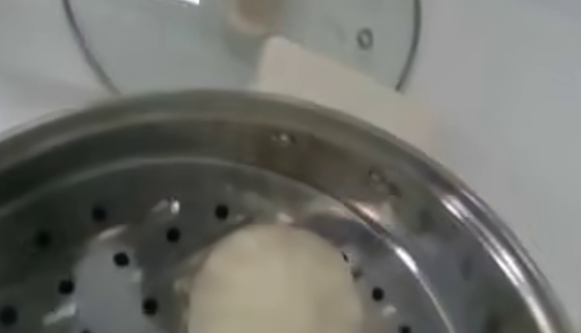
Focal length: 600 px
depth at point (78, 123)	22 centimeters.
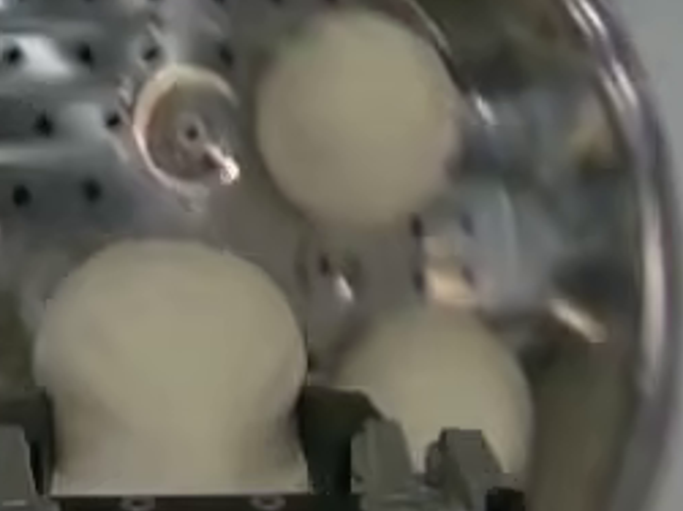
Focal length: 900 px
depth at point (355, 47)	32 centimeters.
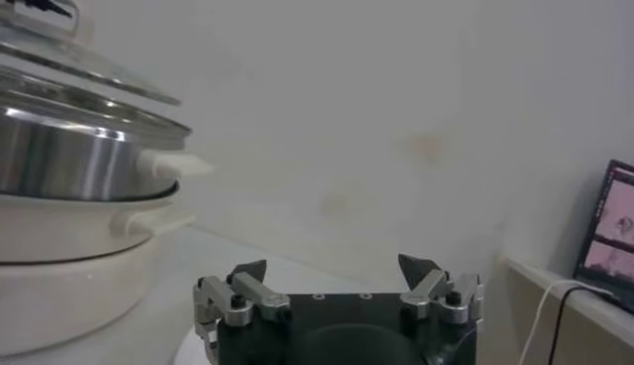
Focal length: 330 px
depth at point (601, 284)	63 centimeters.
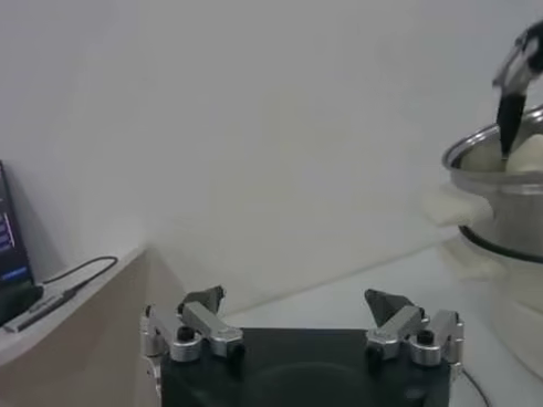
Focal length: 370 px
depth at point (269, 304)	70 centimeters.
